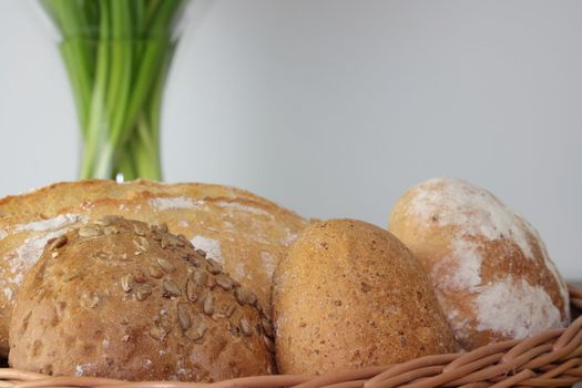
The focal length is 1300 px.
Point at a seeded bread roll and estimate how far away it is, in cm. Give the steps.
Location: (135, 310)
Edge pixels: (18, 295), (271, 328)
Apparent span = √((271 − 18)² + (328 − 295)²) = 255 px
True span ≈ 9.5 cm
Distance from the camera = focal length × true span ÷ apparent span = 1300 × 9.5 ÷ 255 = 48.4 cm
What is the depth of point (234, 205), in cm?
61.1
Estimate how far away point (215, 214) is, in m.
0.60
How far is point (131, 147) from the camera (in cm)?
67.8
